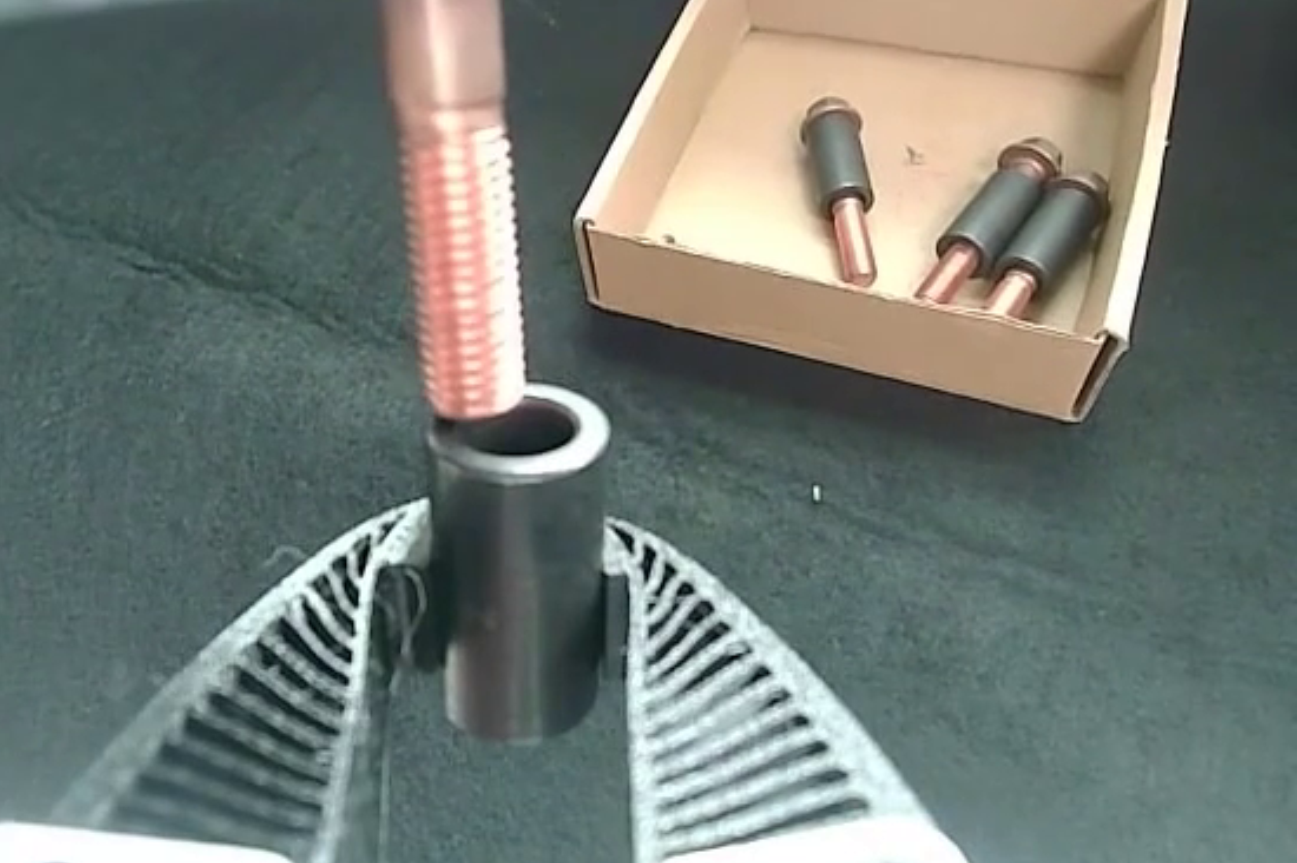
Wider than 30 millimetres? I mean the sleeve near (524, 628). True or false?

False

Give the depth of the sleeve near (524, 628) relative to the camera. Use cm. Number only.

11.9

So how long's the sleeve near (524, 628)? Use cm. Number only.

4.1

